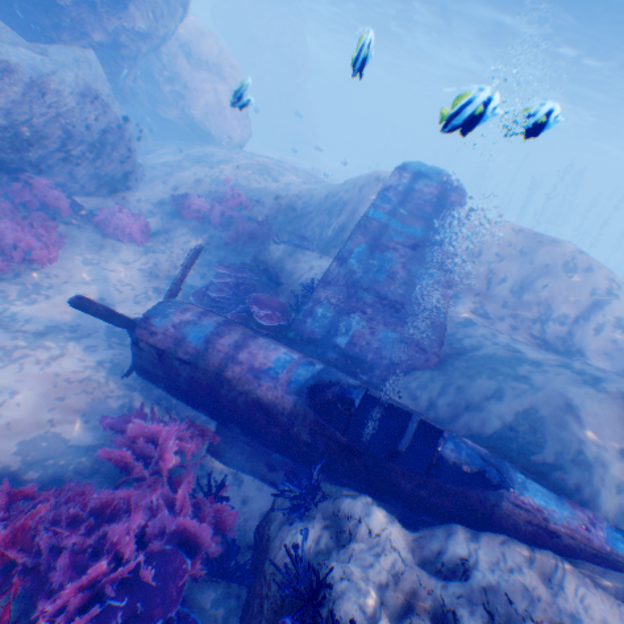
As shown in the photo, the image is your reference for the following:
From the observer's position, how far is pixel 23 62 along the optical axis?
9325 mm

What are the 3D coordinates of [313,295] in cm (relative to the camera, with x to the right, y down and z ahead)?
(6, -31, 798)

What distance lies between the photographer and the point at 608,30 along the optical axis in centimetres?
2007

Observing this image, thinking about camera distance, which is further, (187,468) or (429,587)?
(187,468)

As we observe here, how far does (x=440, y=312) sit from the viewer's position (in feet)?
25.2

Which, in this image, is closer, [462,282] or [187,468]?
[187,468]

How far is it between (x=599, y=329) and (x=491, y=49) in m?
29.4

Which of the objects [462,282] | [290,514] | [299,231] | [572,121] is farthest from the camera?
[572,121]

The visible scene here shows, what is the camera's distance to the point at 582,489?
473cm

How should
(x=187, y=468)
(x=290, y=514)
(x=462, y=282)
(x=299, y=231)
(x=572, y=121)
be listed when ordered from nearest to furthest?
1. (x=290, y=514)
2. (x=187, y=468)
3. (x=462, y=282)
4. (x=299, y=231)
5. (x=572, y=121)

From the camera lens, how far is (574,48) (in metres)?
23.8

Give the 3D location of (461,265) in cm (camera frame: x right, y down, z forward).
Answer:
(381, -118, 1039)

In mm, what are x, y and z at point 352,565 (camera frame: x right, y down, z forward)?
(396, 2407, 4017)

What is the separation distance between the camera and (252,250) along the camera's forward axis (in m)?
12.6

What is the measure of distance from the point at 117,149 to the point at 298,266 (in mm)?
7118

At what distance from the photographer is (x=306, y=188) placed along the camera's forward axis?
14.9 metres

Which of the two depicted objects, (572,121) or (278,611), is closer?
(278,611)

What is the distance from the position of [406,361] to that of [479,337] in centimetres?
171

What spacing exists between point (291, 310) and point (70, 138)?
24.1 ft

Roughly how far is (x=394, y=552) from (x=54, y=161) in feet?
37.9

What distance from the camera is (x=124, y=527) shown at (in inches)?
180

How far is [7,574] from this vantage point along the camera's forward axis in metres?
4.32

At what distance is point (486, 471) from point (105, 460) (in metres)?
4.88
